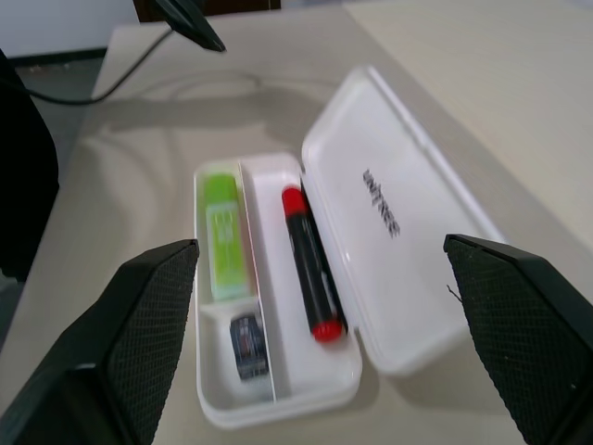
Estimate how far from the lens the point at [471, 167] is. Measure in inches.

12.6

I want to know how far the point at [270, 281] is from the camera. Measure in inches.

9.5

Is the point at [375, 268] more in the foreground than the point at [150, 364]? (Y/N)

N

camera distance: the point at [247, 221] less than the point at [262, 425]? (Y/N)

N

is the point at [255, 194] closer than 20 inches to the camera
(Y/N)

Y

